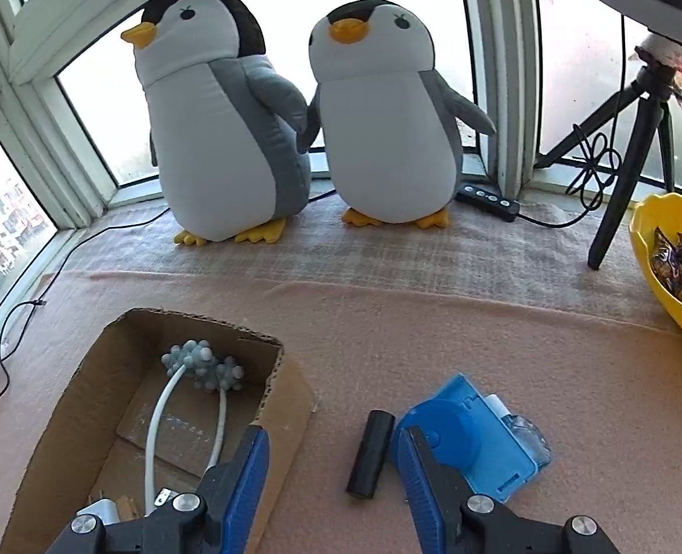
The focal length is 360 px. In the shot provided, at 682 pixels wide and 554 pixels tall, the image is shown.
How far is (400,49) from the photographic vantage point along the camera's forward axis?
0.763ft

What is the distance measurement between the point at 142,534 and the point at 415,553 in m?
0.156

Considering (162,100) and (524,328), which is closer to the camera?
(524,328)

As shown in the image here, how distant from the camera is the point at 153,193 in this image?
21.45 inches

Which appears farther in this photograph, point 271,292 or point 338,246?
point 338,246

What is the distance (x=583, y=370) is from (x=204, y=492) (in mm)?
238

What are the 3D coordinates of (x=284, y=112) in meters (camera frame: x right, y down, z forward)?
(-0.051, -0.156, 0.310)

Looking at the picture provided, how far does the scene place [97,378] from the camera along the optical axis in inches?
8.92

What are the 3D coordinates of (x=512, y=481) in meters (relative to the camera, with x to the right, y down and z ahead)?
(0.091, 0.101, 0.149)

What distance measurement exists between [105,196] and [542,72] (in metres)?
0.725

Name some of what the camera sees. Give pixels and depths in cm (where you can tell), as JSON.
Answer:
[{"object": "black cylinder", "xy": [370, 453], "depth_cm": 18.2}, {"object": "blue tape measure", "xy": [476, 445], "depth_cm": 16.7}, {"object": "cardboard box", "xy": [58, 433], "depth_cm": 18.8}, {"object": "yellow bowl", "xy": [679, 287]}, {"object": "tripod", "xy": [641, 133]}]

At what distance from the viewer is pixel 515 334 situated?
0.762 ft

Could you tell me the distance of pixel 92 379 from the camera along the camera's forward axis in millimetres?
222

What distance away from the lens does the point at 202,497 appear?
0.069 metres

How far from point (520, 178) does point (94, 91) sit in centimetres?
64.3

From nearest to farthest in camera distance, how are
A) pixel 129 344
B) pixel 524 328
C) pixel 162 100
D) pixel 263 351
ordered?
pixel 263 351
pixel 524 328
pixel 129 344
pixel 162 100

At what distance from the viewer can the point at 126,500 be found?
0.181 m

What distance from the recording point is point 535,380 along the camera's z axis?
20.5 centimetres
